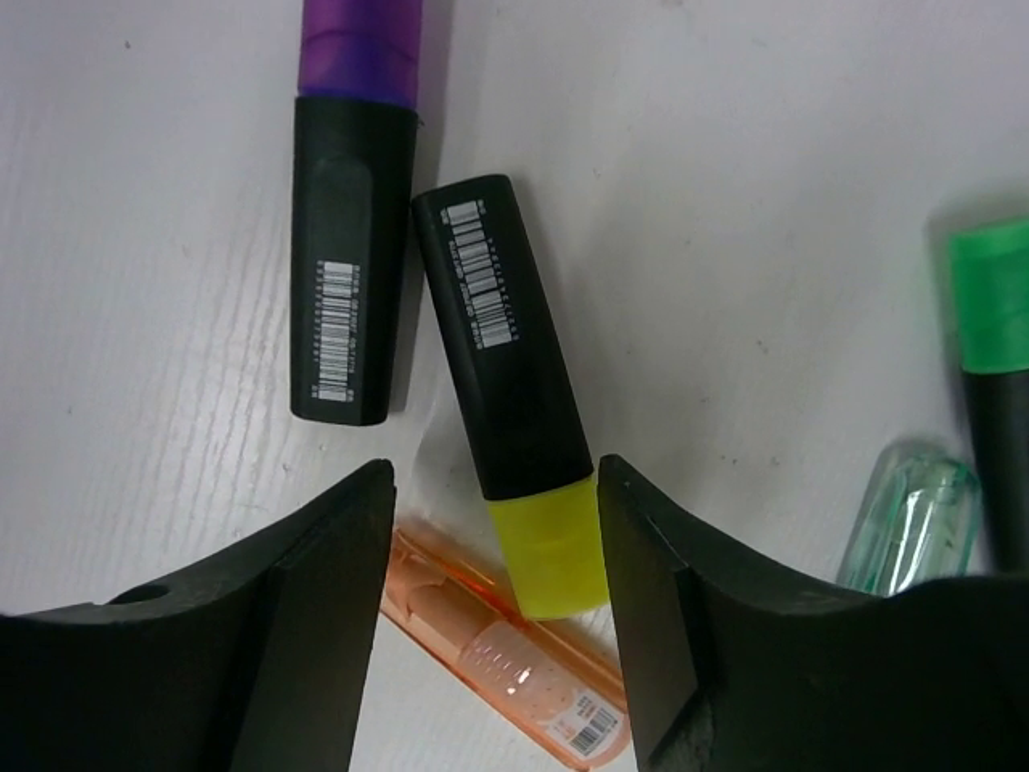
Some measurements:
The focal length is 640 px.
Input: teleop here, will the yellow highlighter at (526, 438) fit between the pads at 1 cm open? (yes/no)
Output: No
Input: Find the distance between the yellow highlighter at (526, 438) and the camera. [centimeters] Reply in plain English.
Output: It's roughly 14.5 cm from the lens.
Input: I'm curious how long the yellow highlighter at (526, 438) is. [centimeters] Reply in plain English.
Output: Estimated 10.3 cm.
